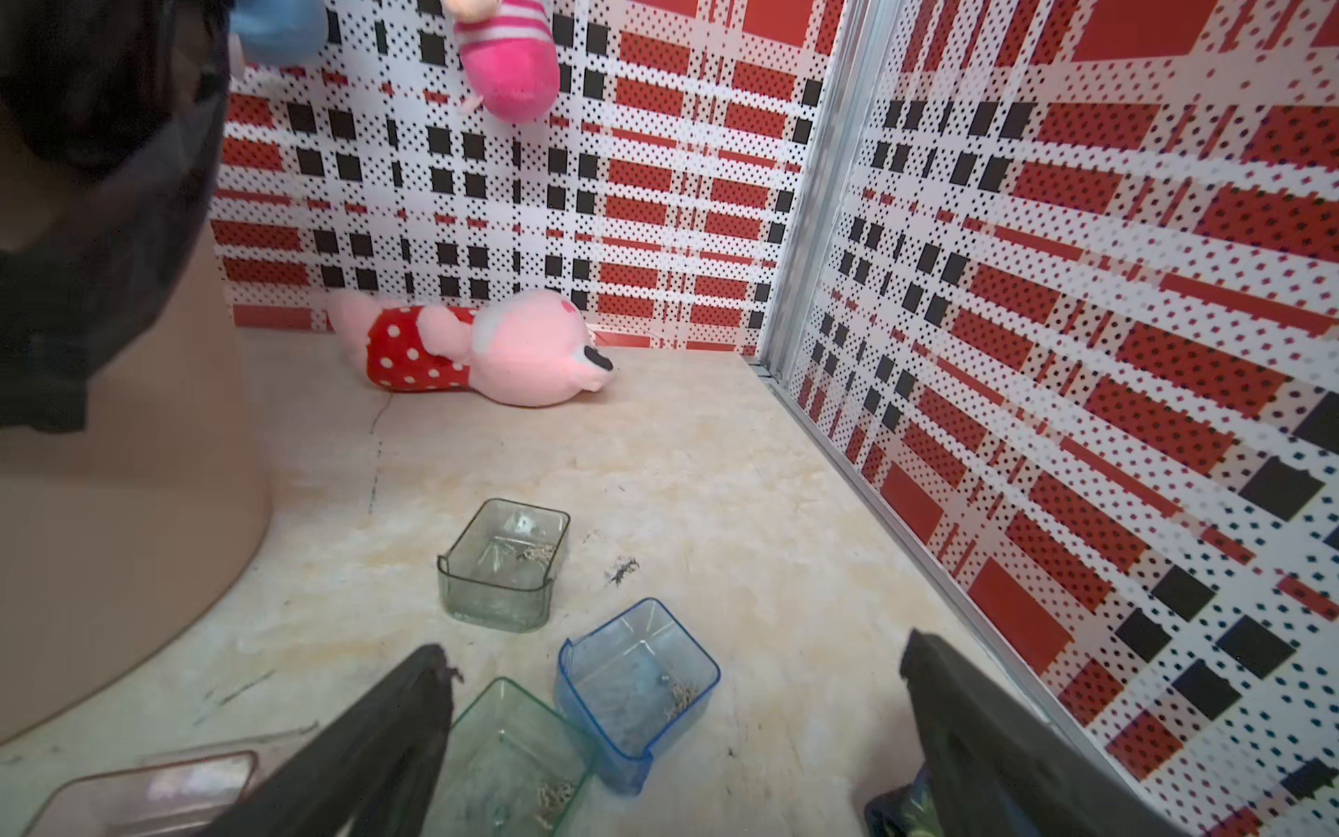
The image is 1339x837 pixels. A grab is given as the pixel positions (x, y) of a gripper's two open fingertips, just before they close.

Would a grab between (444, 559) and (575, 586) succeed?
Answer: Yes

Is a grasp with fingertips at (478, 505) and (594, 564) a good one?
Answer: Yes

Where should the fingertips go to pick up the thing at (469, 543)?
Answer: [[453, 534], [589, 576]]

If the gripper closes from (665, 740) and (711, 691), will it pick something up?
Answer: No

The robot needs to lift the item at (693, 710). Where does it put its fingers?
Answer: [[669, 691], [712, 738]]

